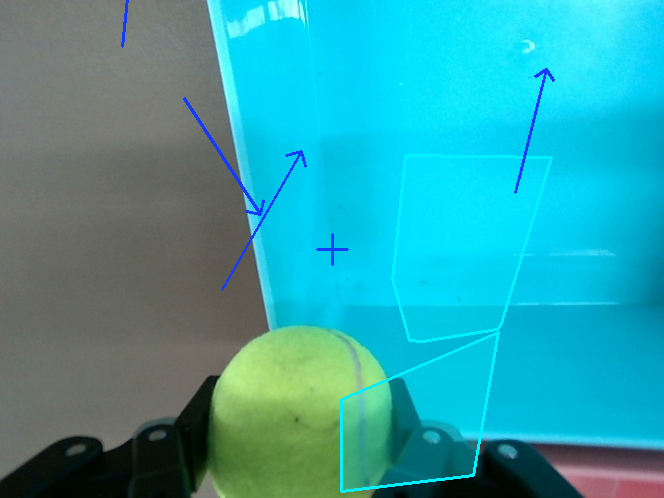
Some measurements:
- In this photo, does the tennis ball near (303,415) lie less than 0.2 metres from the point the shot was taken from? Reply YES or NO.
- YES
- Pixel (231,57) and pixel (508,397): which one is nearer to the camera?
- pixel (231,57)
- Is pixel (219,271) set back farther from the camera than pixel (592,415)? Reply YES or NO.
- YES
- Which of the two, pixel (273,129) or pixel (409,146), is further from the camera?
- pixel (409,146)
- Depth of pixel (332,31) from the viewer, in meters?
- 0.212 metres
